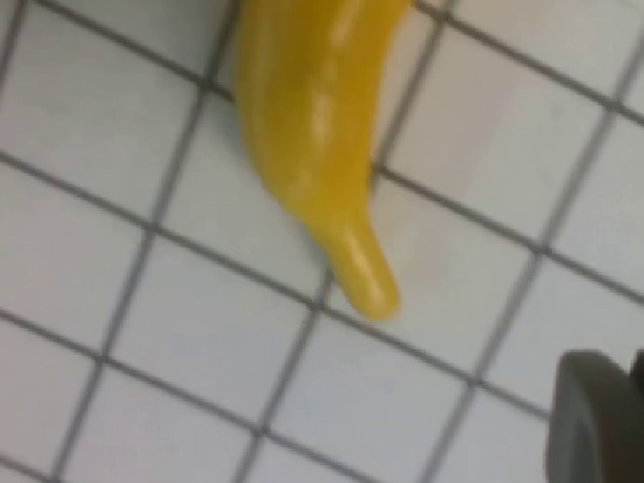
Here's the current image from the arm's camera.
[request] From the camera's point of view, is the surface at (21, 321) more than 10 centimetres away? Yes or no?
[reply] Yes.
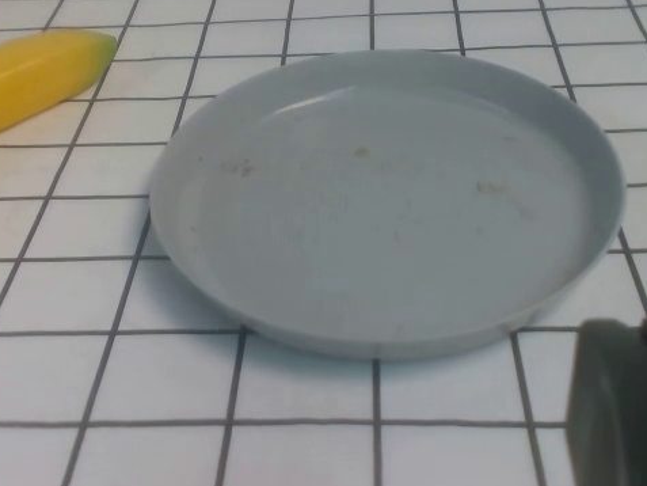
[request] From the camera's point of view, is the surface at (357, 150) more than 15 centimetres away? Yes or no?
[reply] Yes.
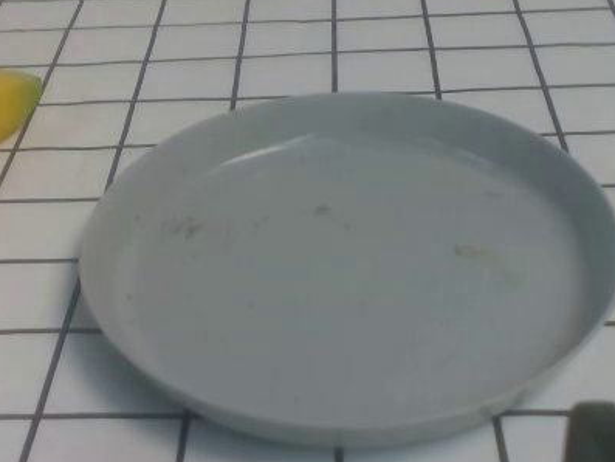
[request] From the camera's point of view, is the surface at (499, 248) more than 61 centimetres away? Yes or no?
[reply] No.
